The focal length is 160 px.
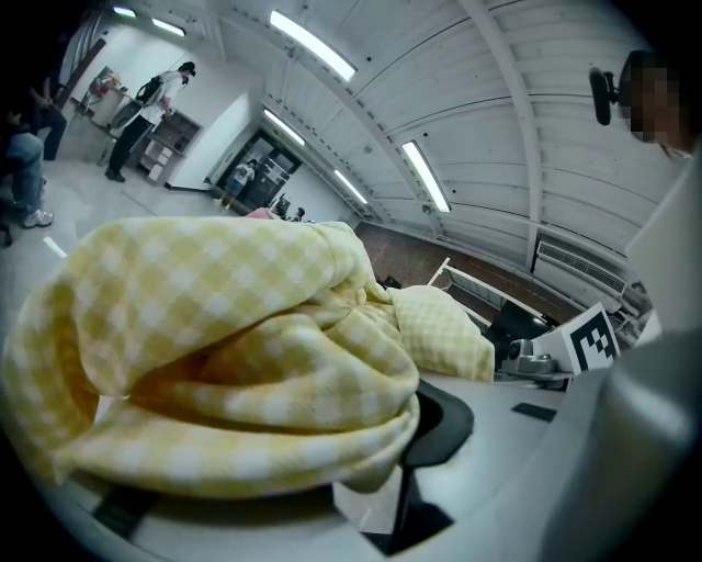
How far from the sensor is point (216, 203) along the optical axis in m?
3.43

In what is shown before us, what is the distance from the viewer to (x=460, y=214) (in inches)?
100.26

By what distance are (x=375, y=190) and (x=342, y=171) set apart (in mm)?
988

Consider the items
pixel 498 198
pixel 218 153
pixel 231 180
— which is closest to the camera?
pixel 498 198

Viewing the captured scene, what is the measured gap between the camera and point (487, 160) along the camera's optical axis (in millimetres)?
1367

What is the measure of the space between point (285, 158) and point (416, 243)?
434.6 cm

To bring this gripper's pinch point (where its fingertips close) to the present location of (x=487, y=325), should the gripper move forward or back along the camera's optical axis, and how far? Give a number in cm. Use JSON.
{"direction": "forward", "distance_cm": 173.3}

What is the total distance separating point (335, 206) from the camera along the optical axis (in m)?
4.55

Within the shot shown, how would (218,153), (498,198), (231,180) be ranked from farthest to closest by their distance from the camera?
1. (231,180)
2. (218,153)
3. (498,198)

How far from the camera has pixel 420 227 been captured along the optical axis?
153.67 inches

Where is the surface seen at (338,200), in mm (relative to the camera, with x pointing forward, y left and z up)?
(4524, 405, 2321)

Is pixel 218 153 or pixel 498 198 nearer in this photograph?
pixel 498 198

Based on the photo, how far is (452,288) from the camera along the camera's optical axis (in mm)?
2733

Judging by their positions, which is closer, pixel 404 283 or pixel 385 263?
pixel 404 283

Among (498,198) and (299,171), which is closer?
(498,198)

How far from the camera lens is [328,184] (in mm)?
4350

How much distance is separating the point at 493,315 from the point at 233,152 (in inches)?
273.75

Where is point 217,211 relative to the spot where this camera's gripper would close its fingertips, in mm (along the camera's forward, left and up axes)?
(3088, 3268, 1726)

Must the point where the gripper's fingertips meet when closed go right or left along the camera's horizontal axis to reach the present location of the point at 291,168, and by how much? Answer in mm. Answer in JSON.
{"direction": "left", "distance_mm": 1783}

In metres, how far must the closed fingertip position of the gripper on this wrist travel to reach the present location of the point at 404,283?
3.65

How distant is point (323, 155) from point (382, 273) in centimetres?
336.0

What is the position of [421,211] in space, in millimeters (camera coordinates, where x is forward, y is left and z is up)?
(3369, -1537, 1532)

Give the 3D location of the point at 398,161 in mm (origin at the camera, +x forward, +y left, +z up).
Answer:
(2369, -771, 1975)

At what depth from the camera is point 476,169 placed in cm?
159.4

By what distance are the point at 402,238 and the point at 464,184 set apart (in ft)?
7.62

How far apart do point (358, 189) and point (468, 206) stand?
2812 millimetres

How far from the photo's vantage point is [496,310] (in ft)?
6.86
